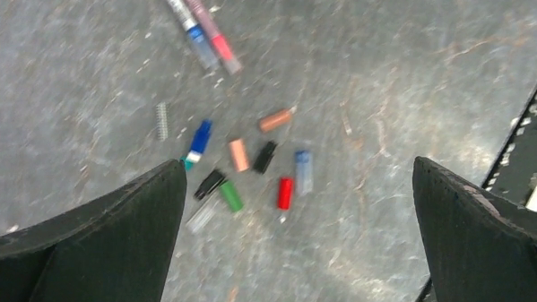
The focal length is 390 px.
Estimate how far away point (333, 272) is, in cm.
38.8
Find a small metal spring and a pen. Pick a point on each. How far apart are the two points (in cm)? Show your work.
Small metal spring: pixel (163, 130), depth ≈ 37.8 cm
Pen: pixel (205, 54), depth ≈ 38.2 cm
Difference in the image plane ≈ 8.5 cm
Depth difference = 38.2 - 37.8 = 0.4 cm
Total distance = √(difference in the image plane² + depth difference²) = √(8.5² + 0.4²) = 8.5 cm
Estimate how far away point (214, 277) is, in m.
0.379
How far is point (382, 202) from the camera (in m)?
0.395
